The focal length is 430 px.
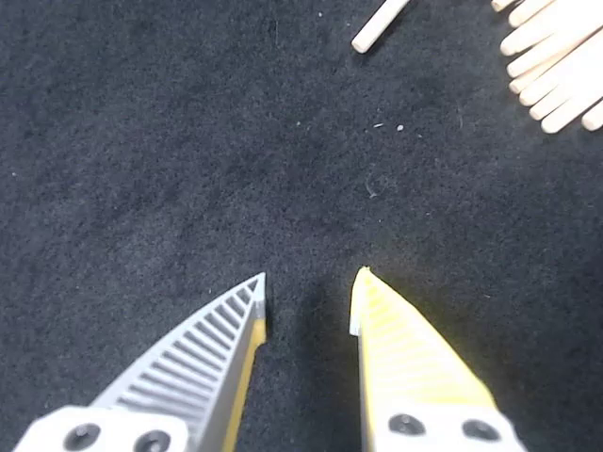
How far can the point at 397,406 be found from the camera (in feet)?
0.236

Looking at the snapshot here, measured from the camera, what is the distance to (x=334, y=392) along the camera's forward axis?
0.136 m

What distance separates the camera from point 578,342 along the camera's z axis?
0.418 feet

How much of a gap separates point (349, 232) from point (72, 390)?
4.33 inches

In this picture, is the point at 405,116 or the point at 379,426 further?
the point at 405,116

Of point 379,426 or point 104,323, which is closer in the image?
point 379,426

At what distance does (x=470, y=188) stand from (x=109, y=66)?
13.6 cm

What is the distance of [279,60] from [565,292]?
0.119 metres

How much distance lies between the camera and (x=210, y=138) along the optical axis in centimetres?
15.2

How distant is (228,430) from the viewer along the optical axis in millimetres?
88

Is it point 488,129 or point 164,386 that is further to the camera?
point 488,129

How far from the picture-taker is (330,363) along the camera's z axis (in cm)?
13.7

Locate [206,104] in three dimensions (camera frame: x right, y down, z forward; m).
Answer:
(-0.030, -0.042, 0.154)

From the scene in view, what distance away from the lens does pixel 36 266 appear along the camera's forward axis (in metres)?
0.156

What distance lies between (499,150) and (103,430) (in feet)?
0.430

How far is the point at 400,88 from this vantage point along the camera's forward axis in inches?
5.68

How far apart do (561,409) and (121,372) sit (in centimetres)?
13.9

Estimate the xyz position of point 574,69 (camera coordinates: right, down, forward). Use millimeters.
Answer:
(87, -47, 132)

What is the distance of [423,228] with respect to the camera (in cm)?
13.8

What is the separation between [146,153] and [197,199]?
0.026 metres

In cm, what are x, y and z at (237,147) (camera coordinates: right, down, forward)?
(-1.9, -2.6, 15.0)
